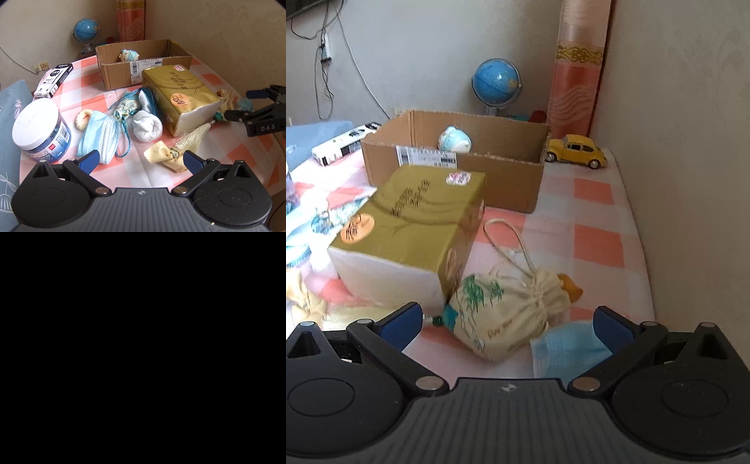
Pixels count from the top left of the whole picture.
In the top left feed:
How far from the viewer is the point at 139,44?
0.356 metres

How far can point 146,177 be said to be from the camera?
0.592ft

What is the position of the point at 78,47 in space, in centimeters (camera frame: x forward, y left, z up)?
(100.0, 57.9, 67.9)

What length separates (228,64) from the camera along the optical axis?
323 mm

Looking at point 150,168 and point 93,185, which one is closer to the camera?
point 93,185

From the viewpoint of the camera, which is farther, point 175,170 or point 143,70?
point 143,70

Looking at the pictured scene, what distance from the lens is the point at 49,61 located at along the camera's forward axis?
3.145ft

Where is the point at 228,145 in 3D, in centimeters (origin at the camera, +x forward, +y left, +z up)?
(20.9, -16.5, -4.7)

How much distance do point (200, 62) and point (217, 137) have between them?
0.316 m

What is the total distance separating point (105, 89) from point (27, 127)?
0.653 ft

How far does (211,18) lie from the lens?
0.299 meters

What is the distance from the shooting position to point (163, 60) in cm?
27.9

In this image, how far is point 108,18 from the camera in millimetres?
906

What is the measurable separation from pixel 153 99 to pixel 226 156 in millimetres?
169

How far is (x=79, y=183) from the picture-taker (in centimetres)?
6.7

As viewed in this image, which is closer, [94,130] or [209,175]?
[209,175]

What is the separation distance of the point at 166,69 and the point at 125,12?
69.4 centimetres
